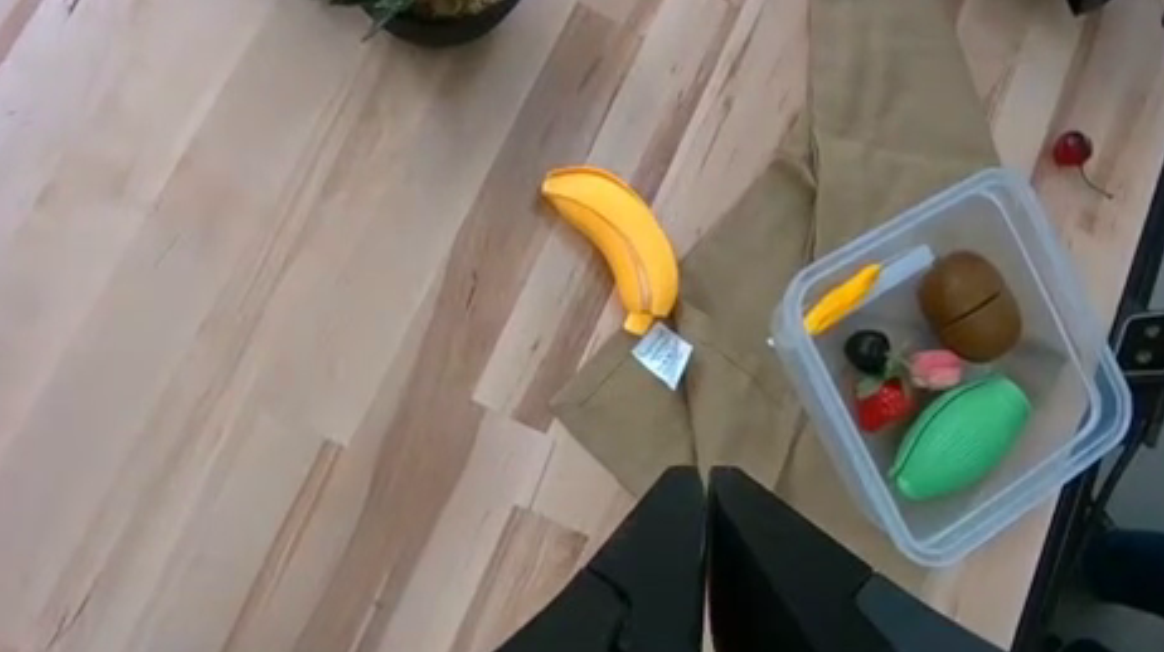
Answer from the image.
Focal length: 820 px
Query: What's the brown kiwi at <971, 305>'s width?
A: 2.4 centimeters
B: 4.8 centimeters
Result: B
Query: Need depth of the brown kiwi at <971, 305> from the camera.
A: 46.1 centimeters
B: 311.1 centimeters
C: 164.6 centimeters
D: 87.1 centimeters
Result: A
